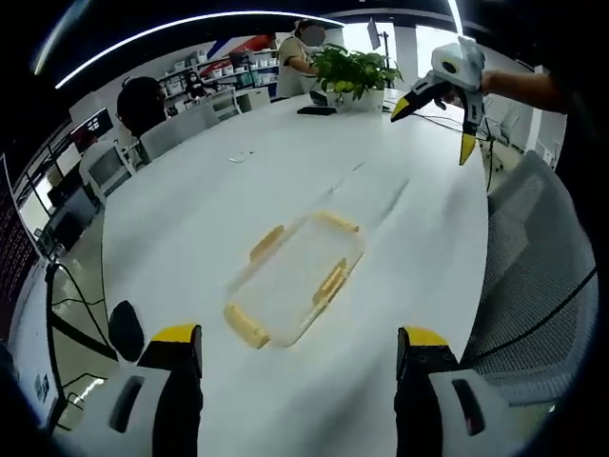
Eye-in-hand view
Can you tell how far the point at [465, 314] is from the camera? 17.0 centimeters
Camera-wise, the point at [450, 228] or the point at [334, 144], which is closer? The point at [450, 228]
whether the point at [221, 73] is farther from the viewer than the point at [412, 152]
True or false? True
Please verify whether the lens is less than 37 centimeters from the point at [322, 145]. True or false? False
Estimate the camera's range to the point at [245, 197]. 37.1 centimeters
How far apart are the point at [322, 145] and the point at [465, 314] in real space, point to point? 49.1 centimeters
